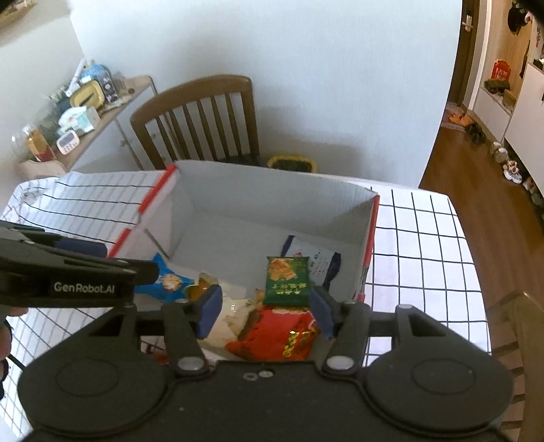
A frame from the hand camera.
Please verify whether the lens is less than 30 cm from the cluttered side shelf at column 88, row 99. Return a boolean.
false
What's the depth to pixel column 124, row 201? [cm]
46.7 cm
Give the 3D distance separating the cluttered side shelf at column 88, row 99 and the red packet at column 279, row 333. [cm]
109.8 cm
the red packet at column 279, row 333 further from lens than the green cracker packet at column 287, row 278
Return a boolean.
false
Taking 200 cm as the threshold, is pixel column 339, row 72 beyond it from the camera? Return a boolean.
false
